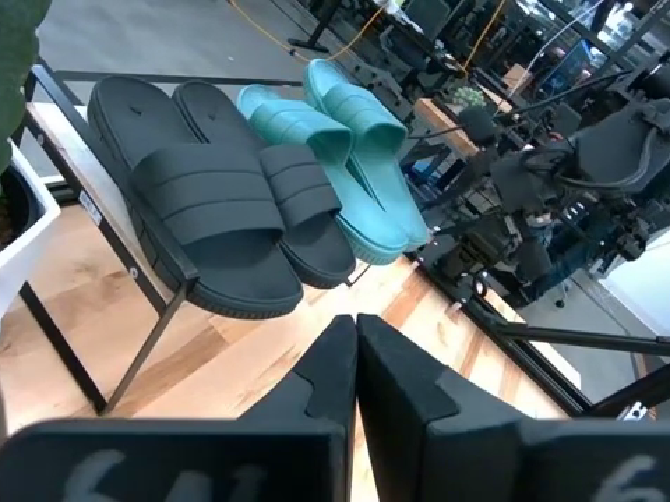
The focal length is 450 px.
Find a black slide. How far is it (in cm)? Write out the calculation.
Position in the image: (194, 187)
Opposite edges: (134, 224), (260, 166)
Apparent size = sqrt((260 - 134)^2 + (224 - 166)^2) = 139 px
True size: about 9.7 cm
Distance from the camera = focal length * true size / apparent size = 450 * 9.7 / 139 = 31.4 cm
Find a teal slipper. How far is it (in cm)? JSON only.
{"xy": [288, 123], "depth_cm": 43.8}
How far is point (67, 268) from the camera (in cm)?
43.2
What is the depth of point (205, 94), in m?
0.433
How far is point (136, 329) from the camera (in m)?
0.432
